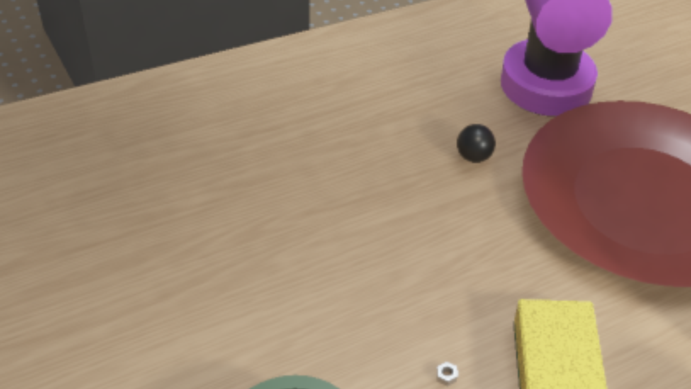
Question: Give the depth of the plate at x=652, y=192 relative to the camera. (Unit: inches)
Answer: about 38.1 in

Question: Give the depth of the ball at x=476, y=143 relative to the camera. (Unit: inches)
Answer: about 38.3 in

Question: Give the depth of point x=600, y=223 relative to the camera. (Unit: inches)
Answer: about 36.9 in

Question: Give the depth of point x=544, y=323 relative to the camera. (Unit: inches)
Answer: about 31.9 in

